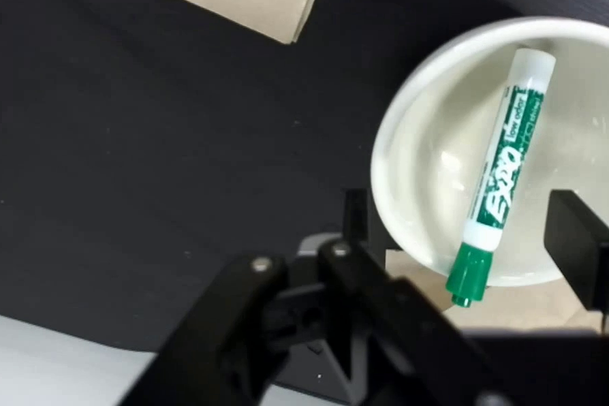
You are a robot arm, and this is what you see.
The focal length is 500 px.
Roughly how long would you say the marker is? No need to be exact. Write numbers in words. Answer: One hundred fourteen millimetres
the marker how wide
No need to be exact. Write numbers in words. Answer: Fifteen millimetres
